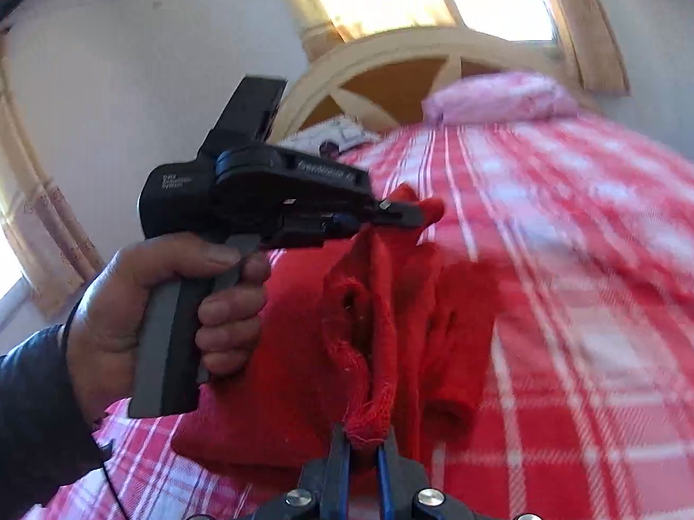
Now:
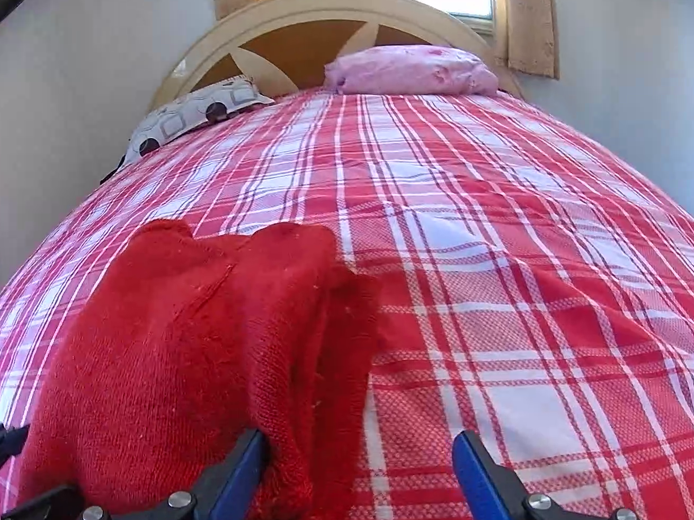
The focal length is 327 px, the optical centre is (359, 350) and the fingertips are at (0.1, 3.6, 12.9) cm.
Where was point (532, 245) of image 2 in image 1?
[609, 243]
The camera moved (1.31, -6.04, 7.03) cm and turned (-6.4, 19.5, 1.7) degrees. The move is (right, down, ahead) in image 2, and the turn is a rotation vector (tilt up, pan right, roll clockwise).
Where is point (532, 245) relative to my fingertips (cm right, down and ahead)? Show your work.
Match in image 1: (609, 243)
Lens distortion: too large to triangulate
Estimated depth ≈ 23.2 cm
Right of the camera ≈ 14.2 cm
Down from the camera ≈ -8.6 cm
Offset = (right, down, depth) - fingertips = (14.2, -8.6, 23.2) - (0.1, 3.6, 12.9) = (14.1, -12.2, 10.3) cm
Between the fingers? no
